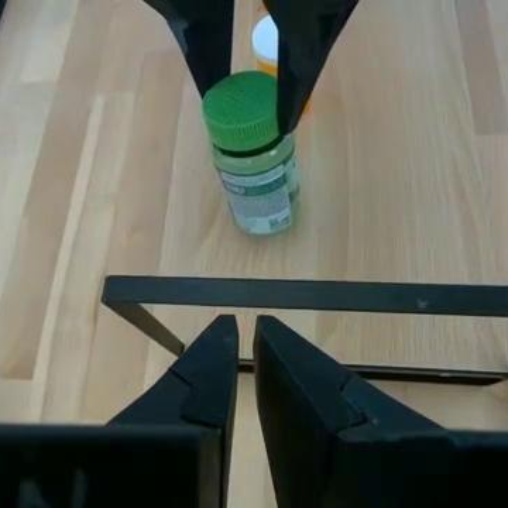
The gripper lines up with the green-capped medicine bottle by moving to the right.
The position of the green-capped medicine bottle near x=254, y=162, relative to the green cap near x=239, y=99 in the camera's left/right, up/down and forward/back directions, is 0.9 centimeters right, 3.0 centimeters down and 1.2 centimeters forward.
